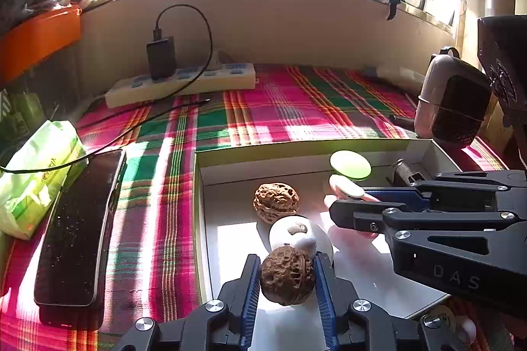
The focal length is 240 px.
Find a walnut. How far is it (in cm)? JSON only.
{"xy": [287, 276], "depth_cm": 10.4}
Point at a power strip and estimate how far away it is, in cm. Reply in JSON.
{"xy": [232, 76], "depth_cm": 31.7}
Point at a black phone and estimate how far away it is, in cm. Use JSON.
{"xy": [94, 195], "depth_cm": 15.5}
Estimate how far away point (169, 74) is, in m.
0.31
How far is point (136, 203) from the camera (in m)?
0.17
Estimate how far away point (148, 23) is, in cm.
29.8
